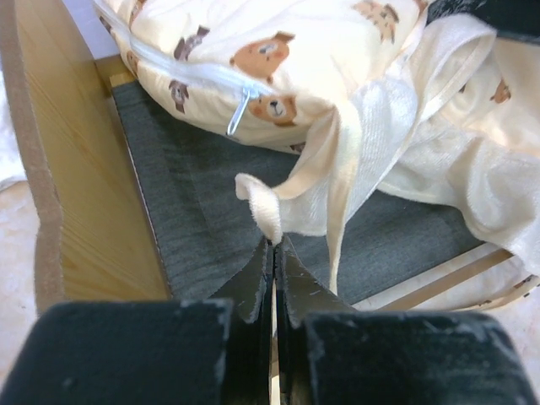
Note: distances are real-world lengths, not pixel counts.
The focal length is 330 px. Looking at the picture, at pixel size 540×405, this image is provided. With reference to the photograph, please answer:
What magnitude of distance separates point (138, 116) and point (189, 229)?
14.4 cm

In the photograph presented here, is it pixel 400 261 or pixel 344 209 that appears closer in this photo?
pixel 344 209

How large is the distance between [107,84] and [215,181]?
0.570 ft

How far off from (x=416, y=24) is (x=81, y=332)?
9.54 inches

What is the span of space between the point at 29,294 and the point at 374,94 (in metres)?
0.397

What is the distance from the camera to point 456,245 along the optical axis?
12.89 inches

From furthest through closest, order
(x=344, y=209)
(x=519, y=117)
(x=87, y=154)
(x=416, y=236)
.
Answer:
(x=416, y=236), (x=519, y=117), (x=87, y=154), (x=344, y=209)

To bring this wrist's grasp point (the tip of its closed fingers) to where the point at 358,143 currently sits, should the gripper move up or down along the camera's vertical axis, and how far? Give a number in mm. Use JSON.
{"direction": "up", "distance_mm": 47}

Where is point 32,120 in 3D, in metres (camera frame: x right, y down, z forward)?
(-0.111, -0.038, 0.150)

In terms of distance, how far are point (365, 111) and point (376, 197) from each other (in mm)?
196

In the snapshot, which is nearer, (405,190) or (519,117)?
(519,117)

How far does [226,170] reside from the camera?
351 mm

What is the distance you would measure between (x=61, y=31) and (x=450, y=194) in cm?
36.3

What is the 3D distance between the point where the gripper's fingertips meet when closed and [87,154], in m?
0.146

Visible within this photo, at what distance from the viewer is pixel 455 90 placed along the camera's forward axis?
0.215 metres

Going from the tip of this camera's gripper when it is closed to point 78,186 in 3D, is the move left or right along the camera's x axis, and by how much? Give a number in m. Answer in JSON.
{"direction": "left", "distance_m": 0.107}

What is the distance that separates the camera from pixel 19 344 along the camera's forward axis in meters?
0.333

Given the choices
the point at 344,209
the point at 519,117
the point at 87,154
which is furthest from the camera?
the point at 519,117

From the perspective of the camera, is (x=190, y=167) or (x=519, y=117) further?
(x=190, y=167)

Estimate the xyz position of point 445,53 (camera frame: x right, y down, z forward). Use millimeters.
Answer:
(102, -89, 195)

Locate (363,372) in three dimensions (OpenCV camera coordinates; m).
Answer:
(0.008, 0.015, 0.030)

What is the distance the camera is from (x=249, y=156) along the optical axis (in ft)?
1.189

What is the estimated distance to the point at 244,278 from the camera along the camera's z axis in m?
0.097

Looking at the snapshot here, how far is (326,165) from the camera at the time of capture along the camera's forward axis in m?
0.160

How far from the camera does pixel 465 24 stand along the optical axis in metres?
0.202

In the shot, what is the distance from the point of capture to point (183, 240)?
306 millimetres

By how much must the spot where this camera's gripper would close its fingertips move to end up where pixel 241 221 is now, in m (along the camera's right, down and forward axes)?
(-0.033, -0.001, 0.178)
